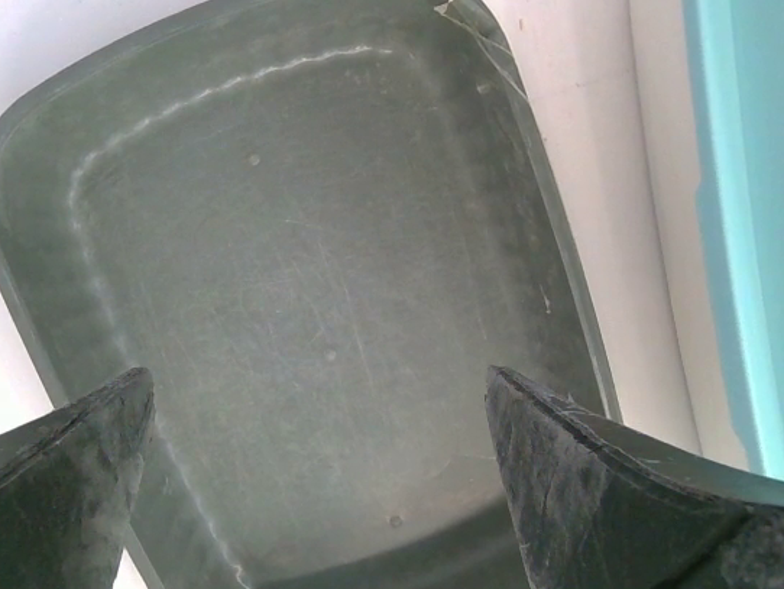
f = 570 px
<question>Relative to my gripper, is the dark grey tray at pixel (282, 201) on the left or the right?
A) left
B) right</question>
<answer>A</answer>
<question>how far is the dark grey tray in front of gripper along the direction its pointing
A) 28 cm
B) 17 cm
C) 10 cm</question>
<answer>B</answer>
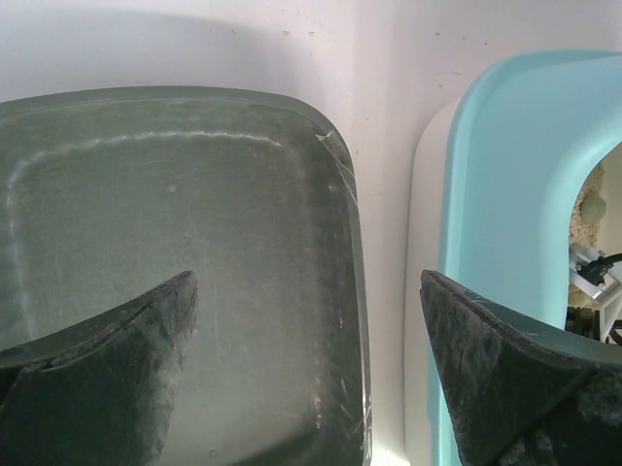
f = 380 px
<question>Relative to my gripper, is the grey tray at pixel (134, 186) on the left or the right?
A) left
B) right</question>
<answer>A</answer>
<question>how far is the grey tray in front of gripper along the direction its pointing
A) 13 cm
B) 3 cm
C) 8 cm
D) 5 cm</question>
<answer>A</answer>
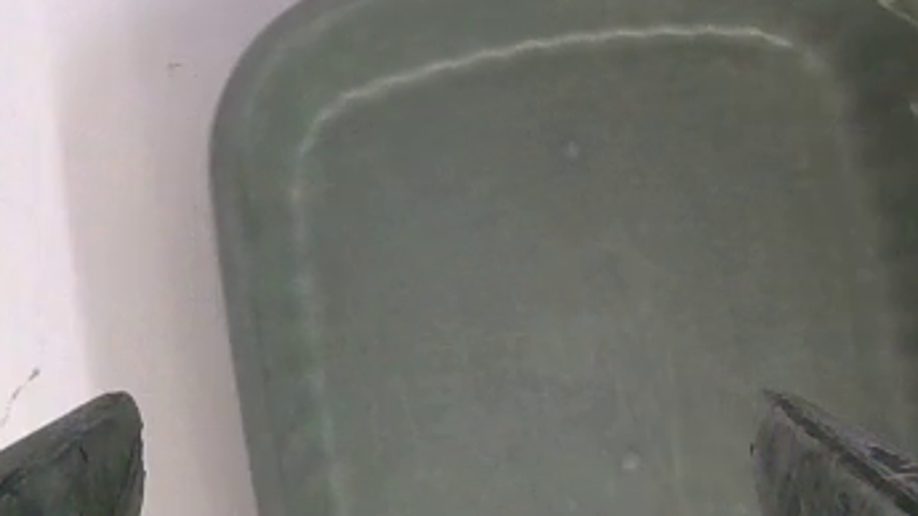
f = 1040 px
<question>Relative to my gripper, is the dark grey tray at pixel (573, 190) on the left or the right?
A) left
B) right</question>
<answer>B</answer>
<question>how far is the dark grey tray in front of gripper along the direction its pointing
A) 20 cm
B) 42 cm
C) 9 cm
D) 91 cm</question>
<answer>A</answer>
